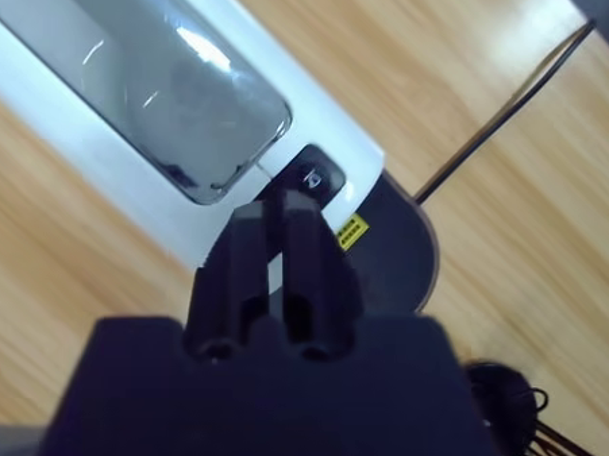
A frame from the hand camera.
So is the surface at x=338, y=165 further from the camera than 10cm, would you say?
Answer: Yes.
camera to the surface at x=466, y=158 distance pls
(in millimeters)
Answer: I'd estimate 393mm.
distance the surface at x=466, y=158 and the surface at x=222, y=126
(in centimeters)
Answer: Approximately 31.3cm.
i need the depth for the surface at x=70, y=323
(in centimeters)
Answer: About 33.3cm.
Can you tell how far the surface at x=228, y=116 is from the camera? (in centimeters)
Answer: I'd say 14.0cm.
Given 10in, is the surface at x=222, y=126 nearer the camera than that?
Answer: Yes.
